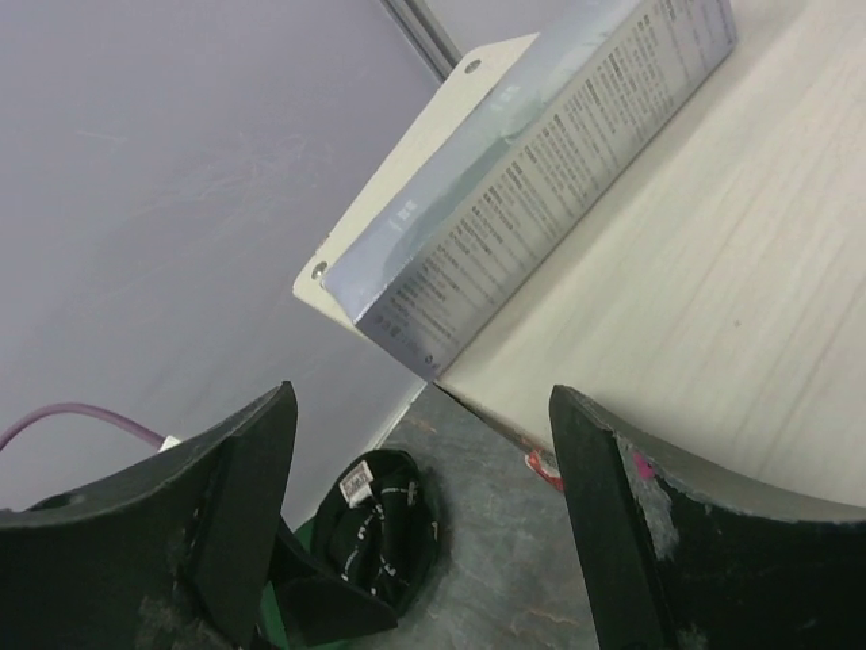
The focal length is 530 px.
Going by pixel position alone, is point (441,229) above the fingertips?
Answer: yes
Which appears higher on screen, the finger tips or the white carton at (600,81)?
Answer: the white carton at (600,81)
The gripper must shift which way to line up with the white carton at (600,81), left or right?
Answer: right
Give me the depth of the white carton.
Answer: 16.8 cm
